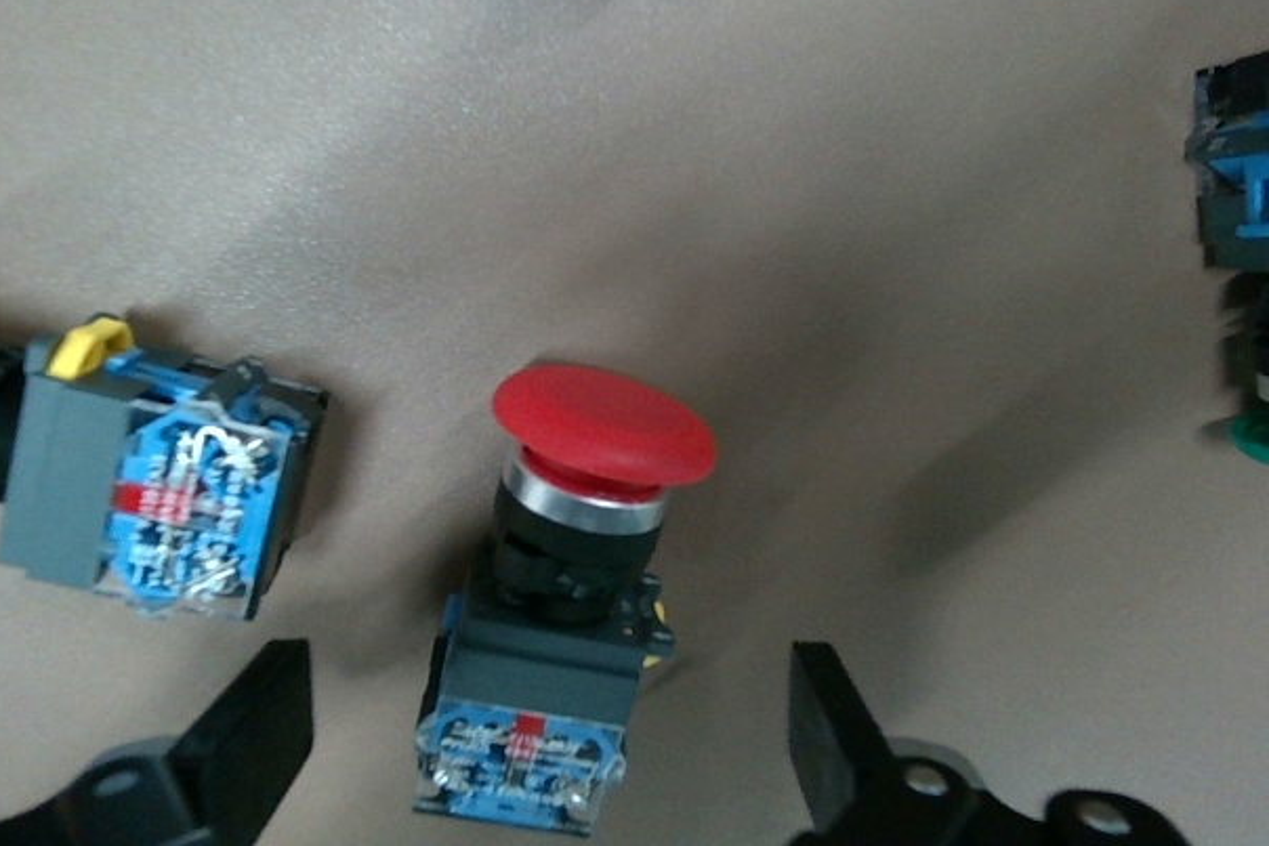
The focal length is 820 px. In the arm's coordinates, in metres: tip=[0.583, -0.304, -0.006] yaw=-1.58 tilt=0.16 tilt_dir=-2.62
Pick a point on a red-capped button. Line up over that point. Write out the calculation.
Red-capped button: pixel (589, 420)
Spot straight below the gripper: (552, 659)
Gap right in the picture ~ 0.007 m
Gap up in the picture ~ 0.056 m
Picture right, in the arm's axes = (cos(yaw), sin(yaw)) = (cos(-1.58), sin(-1.58)) = (-0.009, -1.000)
Picture up, in the arm's axes = (-sin(yaw), cos(yaw)) = (1.000, -0.009)
Move = gap right * picture right + gap up * picture up = 0.007 * (-0.009, -1.000) + 0.056 * (1.000, -0.009) = (0.056, -0.008) m
New position = tip + move = (0.583, -0.304) + (0.056, -0.008) = (0.639, -0.312) m
Length of the move = sqrt(0.056**2 + (-0.008)**2) = 0.057 m
Lined up before moving (within 0.02 m)? 0.057 >= 0.02, so no
